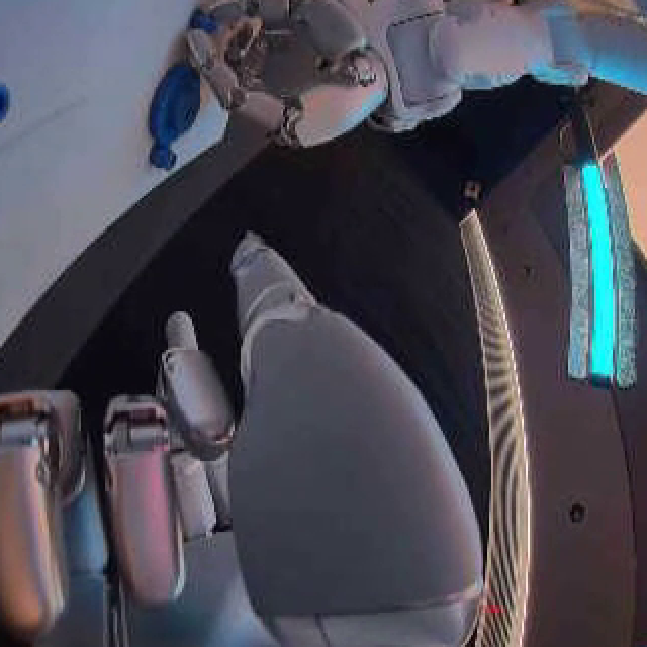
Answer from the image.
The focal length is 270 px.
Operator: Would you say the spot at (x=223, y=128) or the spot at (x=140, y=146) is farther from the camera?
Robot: the spot at (x=223, y=128)
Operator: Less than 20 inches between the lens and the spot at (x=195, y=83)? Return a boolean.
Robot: true
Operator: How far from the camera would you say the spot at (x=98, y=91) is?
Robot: about 4.2 inches
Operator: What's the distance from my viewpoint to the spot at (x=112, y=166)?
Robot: about 6.2 inches
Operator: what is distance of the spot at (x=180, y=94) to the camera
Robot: about 7.1 inches
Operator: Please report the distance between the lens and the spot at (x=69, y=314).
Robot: about 7.5 inches
